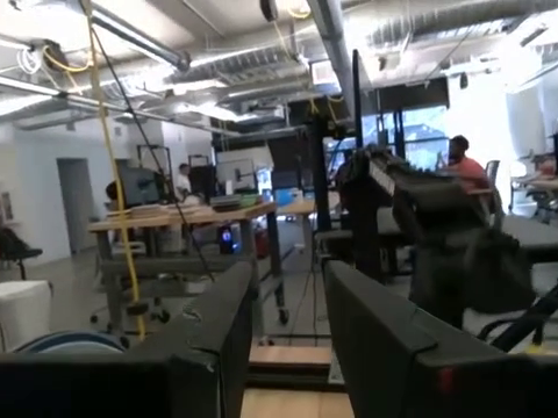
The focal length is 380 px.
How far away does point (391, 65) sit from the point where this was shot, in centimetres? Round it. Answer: I'd say 491 cm.
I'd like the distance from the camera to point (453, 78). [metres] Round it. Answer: 5.03 m from the camera.
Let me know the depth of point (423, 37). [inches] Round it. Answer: Roughly 159 in from the viewpoint.
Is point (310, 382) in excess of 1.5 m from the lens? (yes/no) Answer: No
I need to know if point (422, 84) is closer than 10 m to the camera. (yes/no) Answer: Yes
